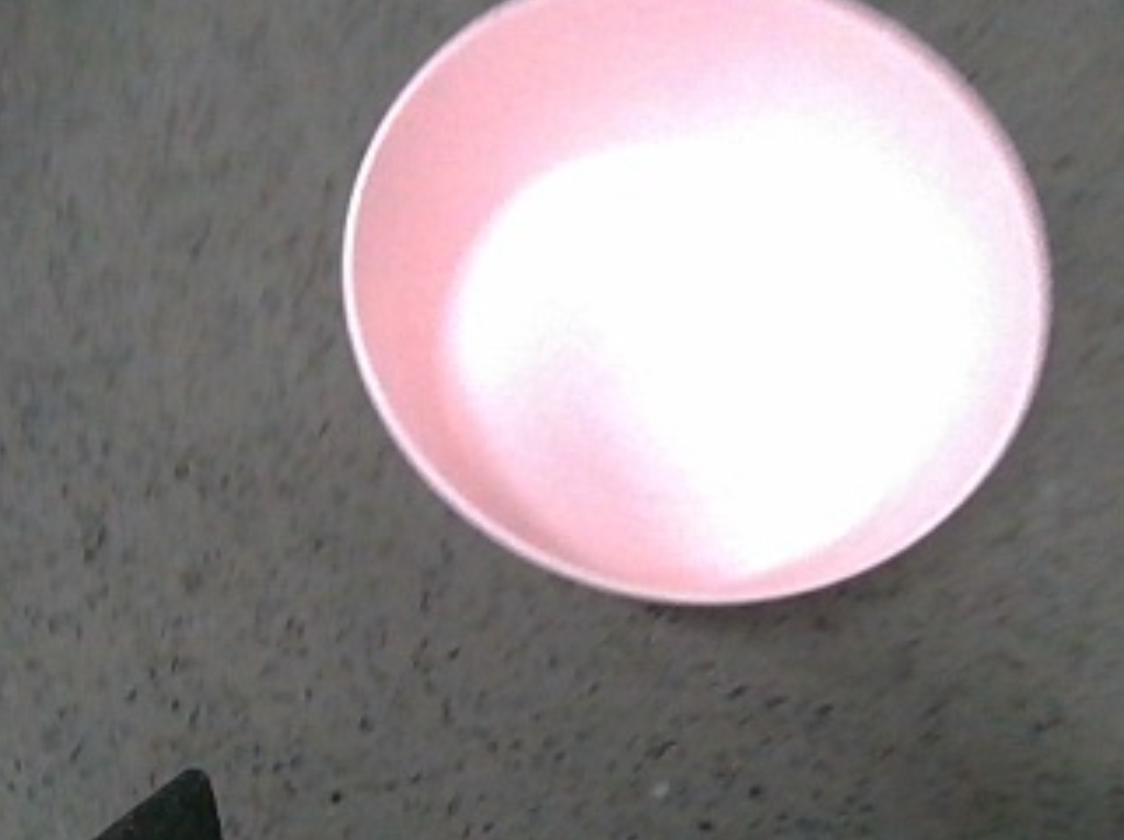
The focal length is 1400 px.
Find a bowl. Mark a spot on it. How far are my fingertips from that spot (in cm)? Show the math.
Where the fingertips would meet: pixel (765, 809), depth: about 10.0 cm
Bowl: pixel (702, 281), depth: about 29.0 cm
Forward = object depth - fingertip depth = 29.0 - 10.0 = 19.0 cm
Right of the fingertips: about 0.2 cm
Down from the fingertips: about -6.7 cm
Distance = sqrt(forward^2 + right^2 + down^2) = sqrt(19.0^2 + 0.2^2 + (-6.7)^2) = 20.1 cm
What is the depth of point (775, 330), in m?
0.287
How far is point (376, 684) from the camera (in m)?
0.258
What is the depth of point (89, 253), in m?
0.279
